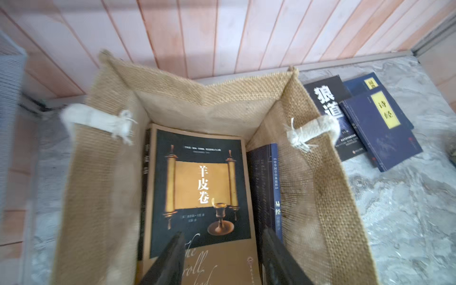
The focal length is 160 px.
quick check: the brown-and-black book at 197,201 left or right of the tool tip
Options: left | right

left

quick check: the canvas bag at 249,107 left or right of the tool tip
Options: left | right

right

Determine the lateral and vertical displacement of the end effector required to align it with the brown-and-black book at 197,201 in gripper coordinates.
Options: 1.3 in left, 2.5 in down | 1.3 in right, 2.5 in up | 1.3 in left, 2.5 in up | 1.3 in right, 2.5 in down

1.3 in left, 2.5 in down

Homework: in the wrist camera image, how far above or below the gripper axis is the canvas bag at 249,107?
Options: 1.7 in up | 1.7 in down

1.7 in up

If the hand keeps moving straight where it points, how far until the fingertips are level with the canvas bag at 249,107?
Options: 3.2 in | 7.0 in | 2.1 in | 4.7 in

4.7 in

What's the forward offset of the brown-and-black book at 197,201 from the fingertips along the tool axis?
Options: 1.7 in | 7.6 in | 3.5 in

3.5 in

